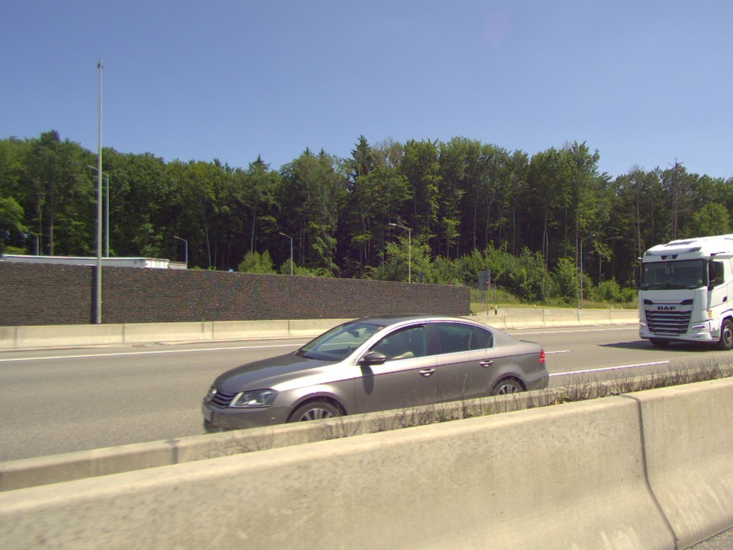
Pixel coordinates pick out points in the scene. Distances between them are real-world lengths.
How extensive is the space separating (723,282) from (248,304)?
21.6 meters

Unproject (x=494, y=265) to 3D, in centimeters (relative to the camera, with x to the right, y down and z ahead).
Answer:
(1846, -130, 6863)

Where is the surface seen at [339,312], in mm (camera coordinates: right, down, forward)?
(-1636, 2233, 30366)

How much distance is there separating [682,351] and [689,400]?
13.4 metres

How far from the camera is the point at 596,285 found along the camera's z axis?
69.0 m

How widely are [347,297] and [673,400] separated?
92.0 ft

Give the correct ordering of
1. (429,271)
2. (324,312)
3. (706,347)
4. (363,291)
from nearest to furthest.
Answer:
1. (706,347)
2. (324,312)
3. (363,291)
4. (429,271)

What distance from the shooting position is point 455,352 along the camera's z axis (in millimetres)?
6171

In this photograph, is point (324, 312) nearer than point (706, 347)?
No

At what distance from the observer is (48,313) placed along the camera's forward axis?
72.5 ft

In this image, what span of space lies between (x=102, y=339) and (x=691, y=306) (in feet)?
73.6

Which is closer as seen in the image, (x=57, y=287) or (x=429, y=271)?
(x=57, y=287)

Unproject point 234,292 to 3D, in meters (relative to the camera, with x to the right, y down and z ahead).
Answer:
(-7.10, 0.91, 26.29)

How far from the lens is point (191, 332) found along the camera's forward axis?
2118 centimetres

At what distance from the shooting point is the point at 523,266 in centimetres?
6657

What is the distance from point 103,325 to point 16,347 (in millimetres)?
2957

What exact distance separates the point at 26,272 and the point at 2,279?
34.8 inches

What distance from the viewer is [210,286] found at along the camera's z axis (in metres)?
25.6

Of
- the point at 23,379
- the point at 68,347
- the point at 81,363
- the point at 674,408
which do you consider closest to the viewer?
the point at 674,408

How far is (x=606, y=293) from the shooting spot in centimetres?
7117

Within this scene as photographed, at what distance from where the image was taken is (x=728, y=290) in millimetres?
16500

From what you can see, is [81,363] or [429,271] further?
[429,271]

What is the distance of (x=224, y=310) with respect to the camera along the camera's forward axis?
26040 millimetres
